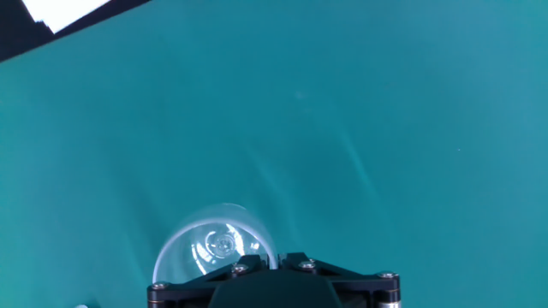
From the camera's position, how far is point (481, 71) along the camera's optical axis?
0.45m

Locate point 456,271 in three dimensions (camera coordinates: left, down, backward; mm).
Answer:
(-207, 129, -447)

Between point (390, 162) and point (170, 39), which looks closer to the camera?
point (170, 39)

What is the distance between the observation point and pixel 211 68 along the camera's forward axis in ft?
1.36

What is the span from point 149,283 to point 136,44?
25.1cm

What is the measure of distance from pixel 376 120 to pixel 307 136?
8.1cm

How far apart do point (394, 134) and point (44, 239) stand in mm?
388

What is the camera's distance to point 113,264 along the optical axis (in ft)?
1.31

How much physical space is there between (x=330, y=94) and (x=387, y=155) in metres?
0.10

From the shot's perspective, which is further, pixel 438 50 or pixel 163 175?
pixel 438 50

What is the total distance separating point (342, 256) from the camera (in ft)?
1.41

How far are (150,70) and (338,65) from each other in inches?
8.04

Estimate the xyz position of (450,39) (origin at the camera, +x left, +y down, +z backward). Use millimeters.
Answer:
(-201, -139, -449)

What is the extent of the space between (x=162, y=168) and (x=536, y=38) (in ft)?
1.51

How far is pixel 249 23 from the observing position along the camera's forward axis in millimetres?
421

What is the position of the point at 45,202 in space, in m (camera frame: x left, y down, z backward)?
(0.235, 0.043, -0.394)

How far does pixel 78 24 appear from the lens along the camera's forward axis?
40.0cm

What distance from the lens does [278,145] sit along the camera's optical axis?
0.42m

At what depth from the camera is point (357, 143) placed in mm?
435

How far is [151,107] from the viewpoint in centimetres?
40.8

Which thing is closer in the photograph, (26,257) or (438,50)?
(26,257)
